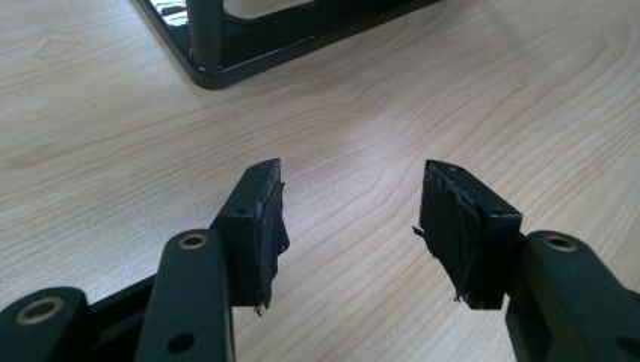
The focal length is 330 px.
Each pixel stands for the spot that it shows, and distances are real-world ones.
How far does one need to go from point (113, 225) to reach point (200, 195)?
0.038m

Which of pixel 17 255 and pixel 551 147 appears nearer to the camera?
pixel 17 255

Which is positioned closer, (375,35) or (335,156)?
(335,156)

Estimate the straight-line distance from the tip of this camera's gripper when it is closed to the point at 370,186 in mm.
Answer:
71

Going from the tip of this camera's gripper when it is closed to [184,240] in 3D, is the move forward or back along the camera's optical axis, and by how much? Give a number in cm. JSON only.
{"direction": "back", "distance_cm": 4.0}

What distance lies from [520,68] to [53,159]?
1.010 feet

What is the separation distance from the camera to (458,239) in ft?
0.264

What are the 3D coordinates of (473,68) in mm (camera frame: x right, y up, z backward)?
(113, 84, -242)

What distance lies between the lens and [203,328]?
5.0 cm

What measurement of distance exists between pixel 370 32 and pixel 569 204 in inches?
6.89

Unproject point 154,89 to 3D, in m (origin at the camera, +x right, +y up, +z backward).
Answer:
(-0.089, 0.049, -0.175)

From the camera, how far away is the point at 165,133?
0.166 m

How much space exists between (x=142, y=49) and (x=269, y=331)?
0.166 meters

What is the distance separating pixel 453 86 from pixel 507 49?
7.8cm

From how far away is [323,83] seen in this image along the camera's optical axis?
203 millimetres

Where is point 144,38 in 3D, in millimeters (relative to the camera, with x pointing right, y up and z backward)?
(-101, 82, -187)

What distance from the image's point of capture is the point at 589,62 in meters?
0.281

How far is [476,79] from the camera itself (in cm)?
23.8

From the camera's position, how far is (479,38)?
259 millimetres

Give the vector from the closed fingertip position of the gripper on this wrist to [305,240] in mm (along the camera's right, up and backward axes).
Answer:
(-17, -27, -48)

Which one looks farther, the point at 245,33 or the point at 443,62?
the point at 443,62

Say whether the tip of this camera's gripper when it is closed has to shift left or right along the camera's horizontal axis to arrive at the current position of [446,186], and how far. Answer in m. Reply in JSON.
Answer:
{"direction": "right", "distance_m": 0.024}

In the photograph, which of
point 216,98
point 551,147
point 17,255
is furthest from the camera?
point 551,147

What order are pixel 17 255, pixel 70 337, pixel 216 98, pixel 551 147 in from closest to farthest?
pixel 70 337 < pixel 17 255 < pixel 216 98 < pixel 551 147

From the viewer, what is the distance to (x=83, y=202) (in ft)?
0.472

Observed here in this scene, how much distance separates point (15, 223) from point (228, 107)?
10.6cm

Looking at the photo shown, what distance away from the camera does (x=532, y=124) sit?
23.1 centimetres
